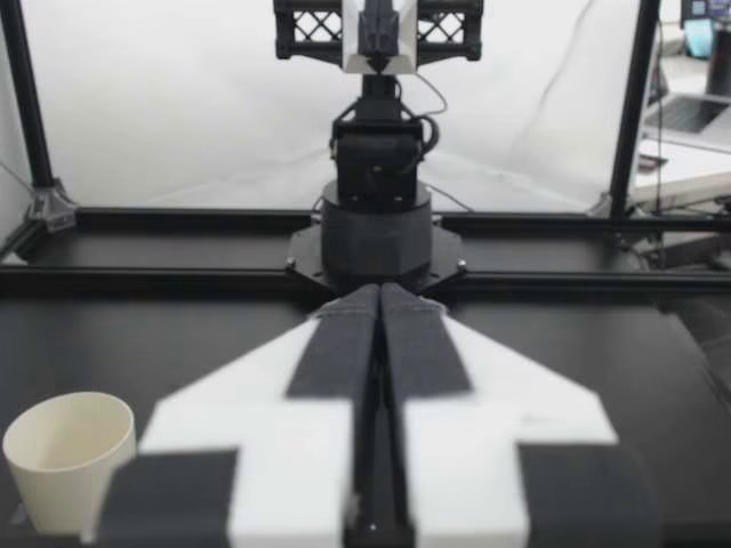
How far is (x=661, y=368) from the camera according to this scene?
611mm

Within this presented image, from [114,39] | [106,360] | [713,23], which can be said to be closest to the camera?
[106,360]

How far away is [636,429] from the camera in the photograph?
1.764 ft

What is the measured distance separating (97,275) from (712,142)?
89.9 centimetres

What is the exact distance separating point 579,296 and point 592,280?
23mm

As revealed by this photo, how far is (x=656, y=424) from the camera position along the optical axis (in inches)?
21.41

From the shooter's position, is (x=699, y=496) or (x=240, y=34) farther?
(x=240, y=34)

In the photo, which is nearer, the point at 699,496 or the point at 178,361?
the point at 699,496

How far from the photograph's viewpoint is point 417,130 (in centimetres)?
62.6

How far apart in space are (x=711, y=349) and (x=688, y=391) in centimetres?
7.6

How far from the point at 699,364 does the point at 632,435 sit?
0.414 feet

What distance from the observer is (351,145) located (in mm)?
629

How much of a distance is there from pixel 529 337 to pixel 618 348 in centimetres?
7.7

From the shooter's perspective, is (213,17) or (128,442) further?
(213,17)

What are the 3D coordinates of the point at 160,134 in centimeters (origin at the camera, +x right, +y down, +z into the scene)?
(-26.4, -15.7, 84.5)

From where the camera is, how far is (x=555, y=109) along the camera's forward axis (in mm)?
850

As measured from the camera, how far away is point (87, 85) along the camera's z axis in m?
0.81

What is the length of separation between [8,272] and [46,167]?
14.8 centimetres

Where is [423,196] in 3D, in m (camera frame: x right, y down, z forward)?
(0.035, -0.071, 0.712)

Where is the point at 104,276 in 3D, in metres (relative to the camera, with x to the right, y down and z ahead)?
(-0.277, 0.007, 0.713)

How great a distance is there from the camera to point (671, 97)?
52.60 inches

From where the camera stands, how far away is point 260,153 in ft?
2.85

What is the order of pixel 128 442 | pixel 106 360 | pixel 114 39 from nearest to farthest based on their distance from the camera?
1. pixel 128 442
2. pixel 106 360
3. pixel 114 39
